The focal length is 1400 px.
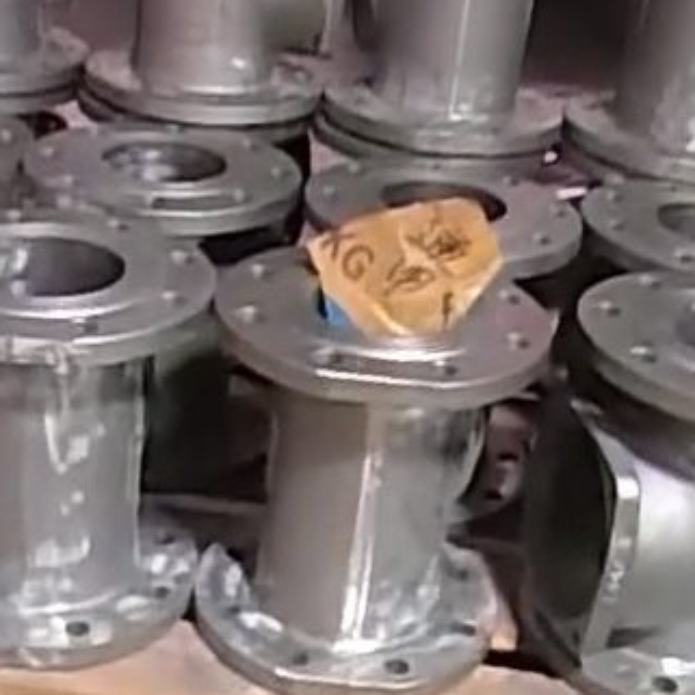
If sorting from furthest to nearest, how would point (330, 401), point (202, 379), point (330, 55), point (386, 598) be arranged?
1. point (330, 55)
2. point (202, 379)
3. point (386, 598)
4. point (330, 401)

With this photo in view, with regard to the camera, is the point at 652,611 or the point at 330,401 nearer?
the point at 330,401

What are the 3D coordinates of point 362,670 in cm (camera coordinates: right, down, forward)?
(1.0, 21.6, 92.6)

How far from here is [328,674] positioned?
0.923m

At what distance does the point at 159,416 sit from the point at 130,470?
191 mm

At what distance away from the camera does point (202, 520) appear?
1087 millimetres

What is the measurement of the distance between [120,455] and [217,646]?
144 mm

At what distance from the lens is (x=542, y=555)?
1061 mm

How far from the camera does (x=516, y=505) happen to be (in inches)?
44.47

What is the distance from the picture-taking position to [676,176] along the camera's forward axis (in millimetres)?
1163

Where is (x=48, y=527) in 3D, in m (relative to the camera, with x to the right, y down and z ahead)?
(-0.199, 0.120, 0.925)

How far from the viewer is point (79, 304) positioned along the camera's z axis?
2.770 ft

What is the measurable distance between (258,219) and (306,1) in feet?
0.937

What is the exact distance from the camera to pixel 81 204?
3.282 feet

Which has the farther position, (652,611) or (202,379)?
(202,379)

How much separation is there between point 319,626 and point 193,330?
0.795ft

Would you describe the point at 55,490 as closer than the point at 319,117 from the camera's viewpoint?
Yes

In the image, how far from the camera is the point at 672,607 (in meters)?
0.941

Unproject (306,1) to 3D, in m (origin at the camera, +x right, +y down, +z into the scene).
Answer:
(-0.036, -0.304, 1.246)

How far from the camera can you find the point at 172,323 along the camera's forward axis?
864 mm

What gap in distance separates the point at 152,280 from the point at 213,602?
231mm

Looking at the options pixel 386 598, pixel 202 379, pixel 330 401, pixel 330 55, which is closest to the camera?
pixel 330 401

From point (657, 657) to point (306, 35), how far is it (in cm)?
63.4
